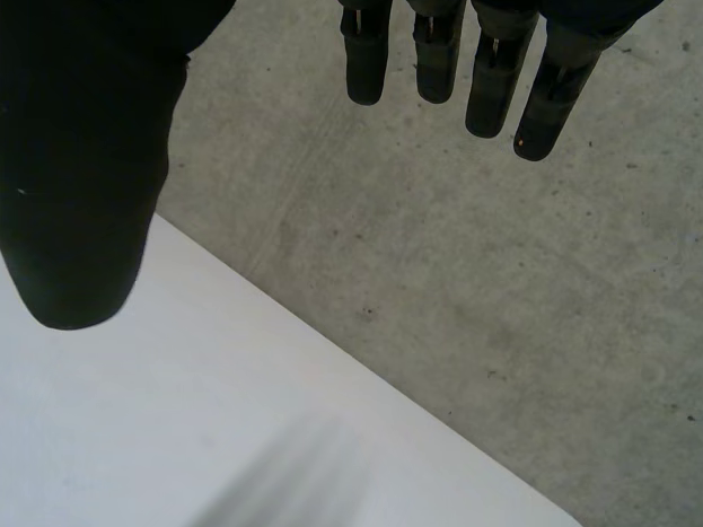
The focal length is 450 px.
the spot at (337, 120) distance from lens - 27.2 inches
sensor-to-spot at (344, 252) distance - 27.8 inches
Euclidean distance the spot at (236, 183) to the spot at (251, 497) - 20.6 inches
d(the spot at (679, 71), the spot at (477, 33)) - 10.1 inches
the spot at (251, 497) depth (from camera) - 14.1 inches
farther from lens, the spot at (236, 183) or the spot at (679, 71) - the spot at (236, 183)
